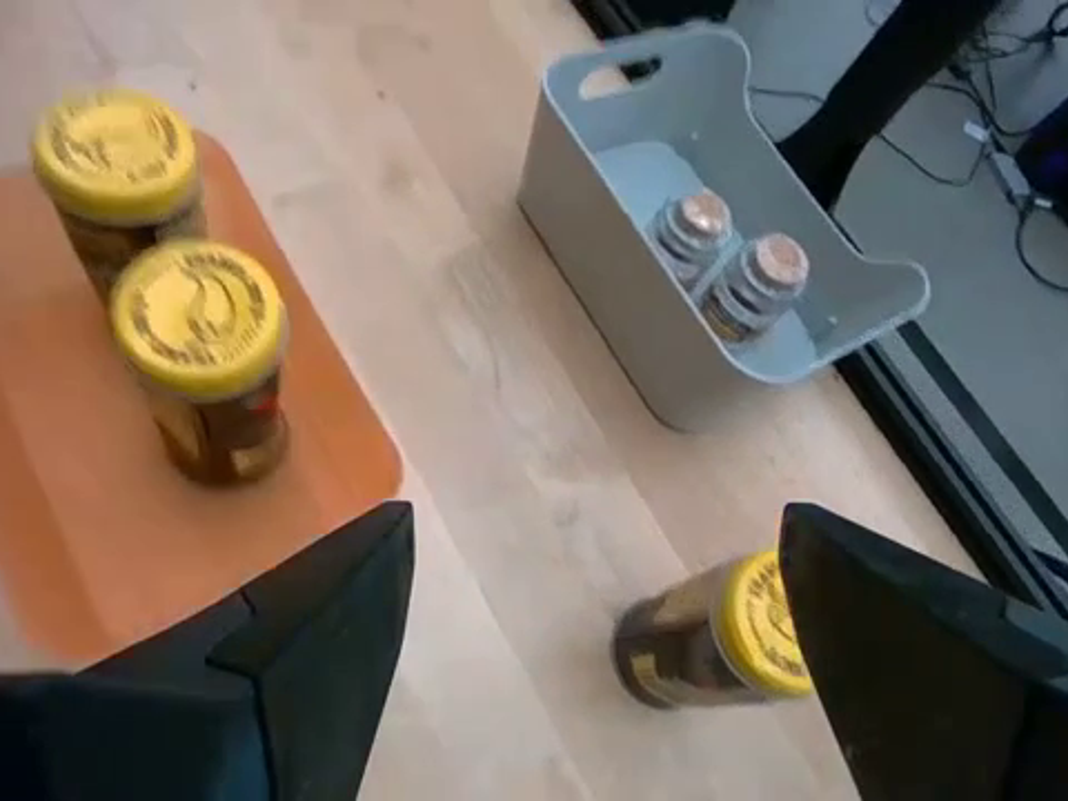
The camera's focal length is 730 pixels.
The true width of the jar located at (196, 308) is 5 centimeters.
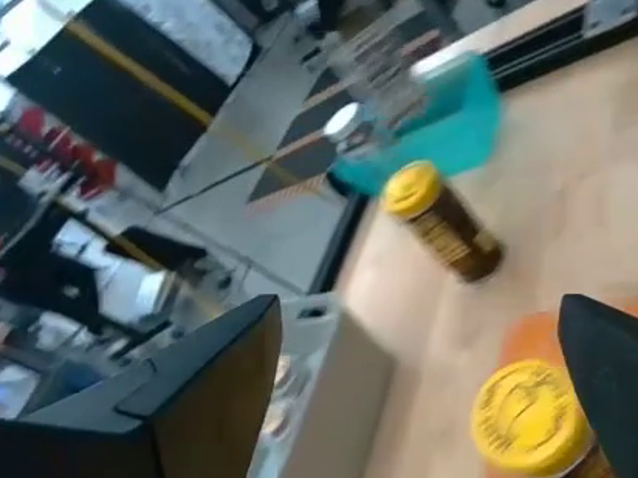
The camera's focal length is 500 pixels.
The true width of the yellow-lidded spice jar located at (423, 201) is 4 centimeters.
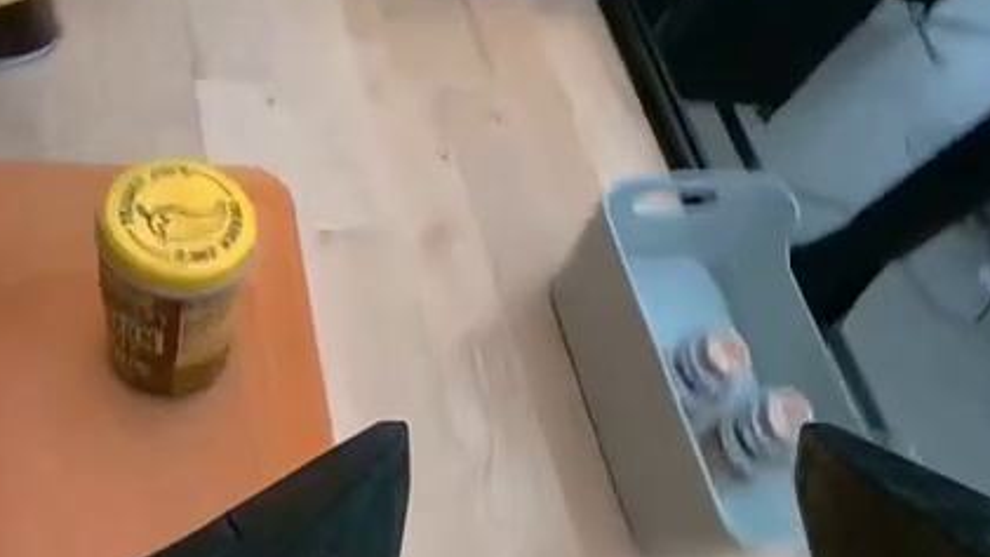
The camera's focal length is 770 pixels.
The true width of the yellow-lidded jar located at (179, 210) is 5 centimeters.
